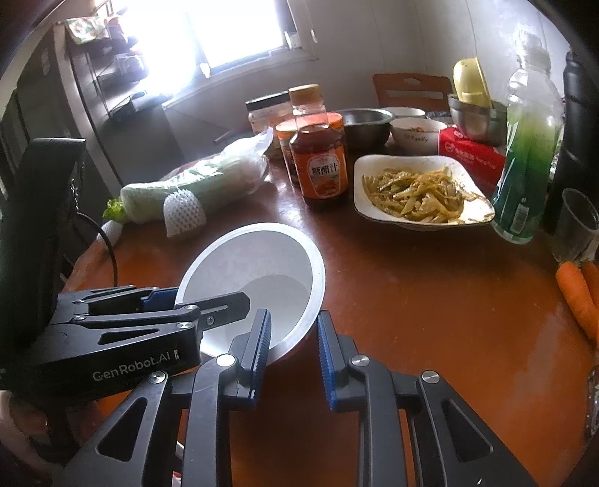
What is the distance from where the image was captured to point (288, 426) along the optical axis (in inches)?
5.01

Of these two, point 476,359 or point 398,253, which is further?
point 398,253

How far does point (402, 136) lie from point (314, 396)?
38.7 cm

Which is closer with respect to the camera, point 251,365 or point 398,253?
point 251,365

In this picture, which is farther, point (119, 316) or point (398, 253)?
point (398, 253)

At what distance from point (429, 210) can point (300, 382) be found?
0.207 meters

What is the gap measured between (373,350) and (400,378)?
0.285 ft

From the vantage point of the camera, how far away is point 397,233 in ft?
0.756

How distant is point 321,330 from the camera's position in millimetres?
103

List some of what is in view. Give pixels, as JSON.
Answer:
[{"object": "glass", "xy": [577, 224]}, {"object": "green drink bottle", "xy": [524, 160]}]

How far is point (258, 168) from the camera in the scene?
0.309 m

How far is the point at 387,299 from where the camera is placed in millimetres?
181

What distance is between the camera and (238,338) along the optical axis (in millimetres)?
97

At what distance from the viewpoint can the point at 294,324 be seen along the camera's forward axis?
15.9 cm

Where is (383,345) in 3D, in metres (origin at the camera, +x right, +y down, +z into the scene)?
(0.066, 0.066, 0.154)

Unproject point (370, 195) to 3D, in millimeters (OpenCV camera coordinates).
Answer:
(88, -71, 253)

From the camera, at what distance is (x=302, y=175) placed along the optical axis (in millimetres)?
260

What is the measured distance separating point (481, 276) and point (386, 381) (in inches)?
6.98
